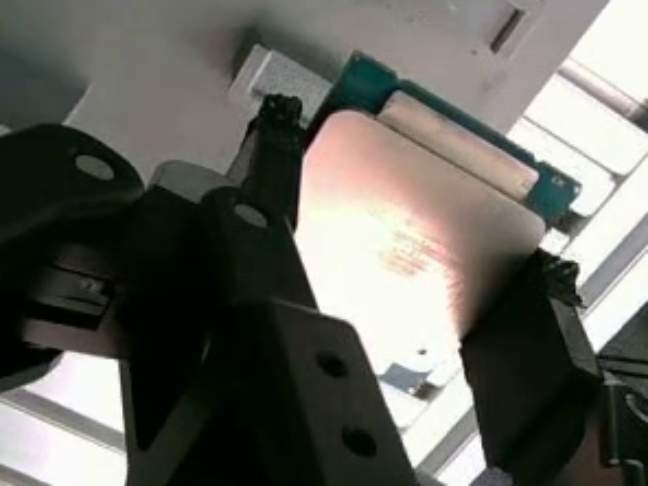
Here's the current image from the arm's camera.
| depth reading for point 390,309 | 0.151m |
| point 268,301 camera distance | 0.090m |
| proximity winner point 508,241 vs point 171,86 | point 508,241 |
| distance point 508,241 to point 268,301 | 0.066m |
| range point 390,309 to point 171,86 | 0.123m |
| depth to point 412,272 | 0.148m |
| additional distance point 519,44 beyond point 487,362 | 0.090m |
